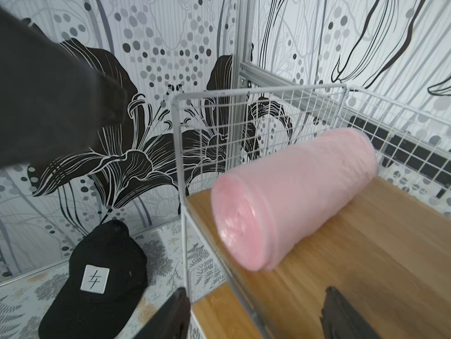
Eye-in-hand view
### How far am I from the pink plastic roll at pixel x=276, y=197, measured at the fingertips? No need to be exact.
The fingertips are 2 inches from the pink plastic roll at pixel x=276, y=197.

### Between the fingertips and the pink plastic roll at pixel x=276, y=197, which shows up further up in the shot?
The pink plastic roll at pixel x=276, y=197 is further up in the shot.

